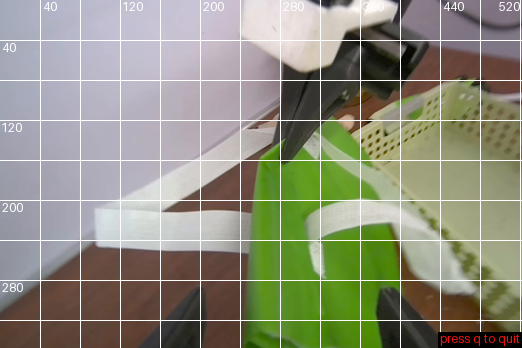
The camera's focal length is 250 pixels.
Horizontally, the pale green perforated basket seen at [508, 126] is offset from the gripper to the right.
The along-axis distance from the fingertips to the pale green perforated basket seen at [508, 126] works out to 265mm.
